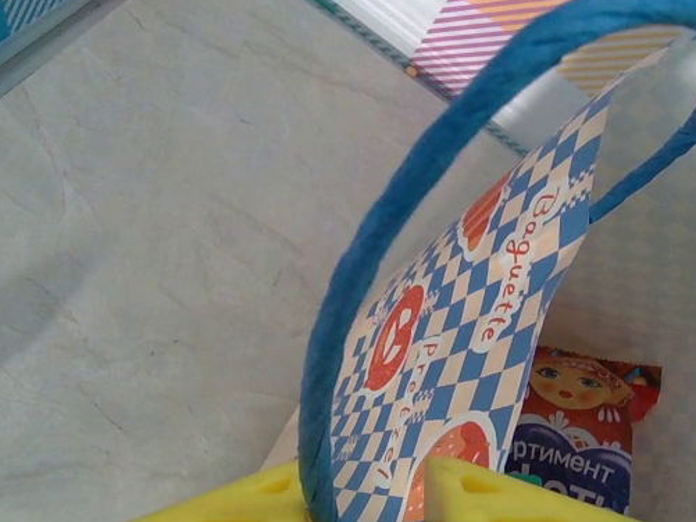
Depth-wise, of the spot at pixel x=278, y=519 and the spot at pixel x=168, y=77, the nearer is the spot at pixel x=278, y=519.
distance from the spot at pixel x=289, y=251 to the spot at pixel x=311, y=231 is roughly 2.6 centimetres
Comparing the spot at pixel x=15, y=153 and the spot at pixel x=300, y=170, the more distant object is the spot at pixel x=300, y=170.
